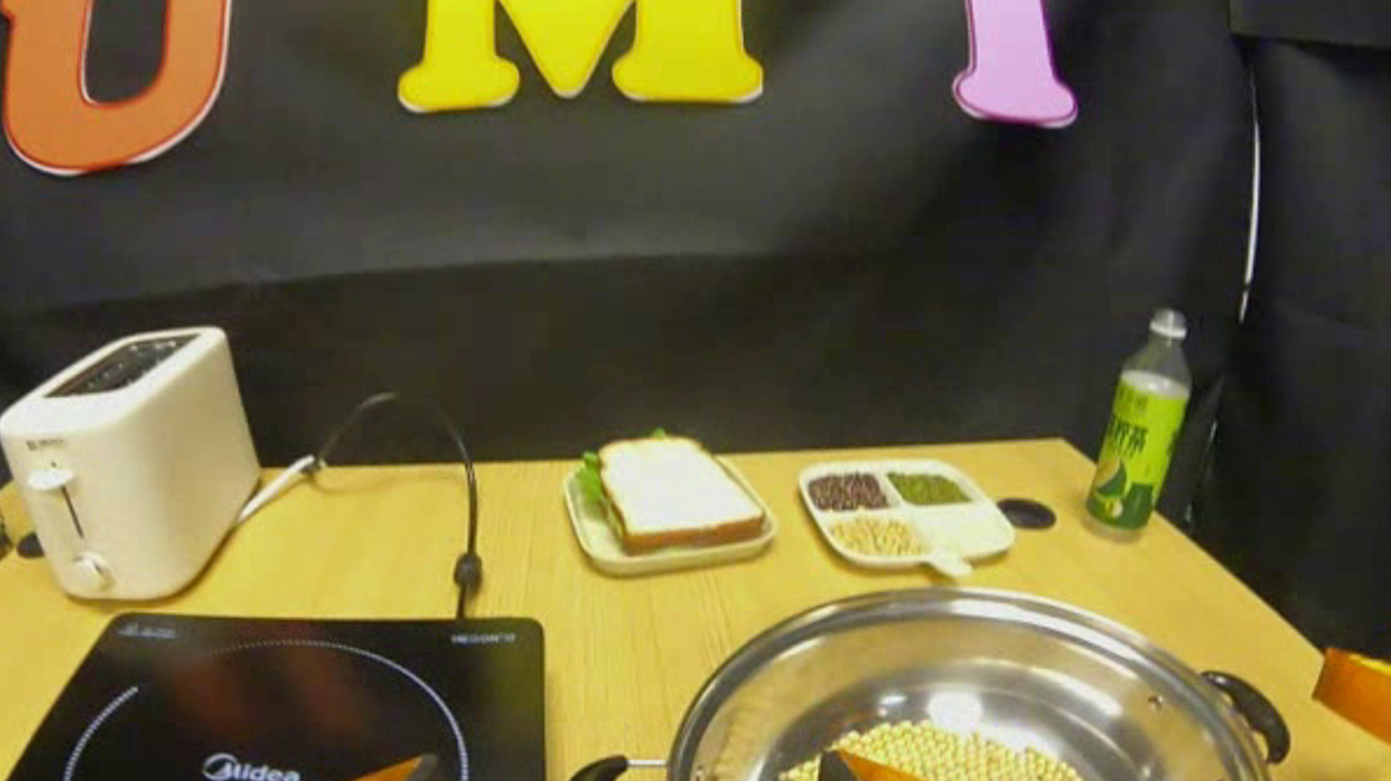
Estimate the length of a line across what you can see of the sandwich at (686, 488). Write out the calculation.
Real size: about 10.8 cm
Edge pixels: (598, 500), (739, 482)
Size in pixels = sqrt((739 - 598)^2 + (500 - 482)^2) = 142 px
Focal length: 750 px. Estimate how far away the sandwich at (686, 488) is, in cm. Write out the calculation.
Depth = focal length * real size / size in pixels = 750 * 10.8 / 142 = 57.0 cm
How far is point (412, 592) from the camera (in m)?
0.477
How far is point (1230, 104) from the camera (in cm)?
61.5
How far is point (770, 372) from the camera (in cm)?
74.9
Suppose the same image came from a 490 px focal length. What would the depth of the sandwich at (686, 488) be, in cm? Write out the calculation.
Depth = focal length * real size / size in pixels = 490 * 10.8 / 142 = 37.3 cm
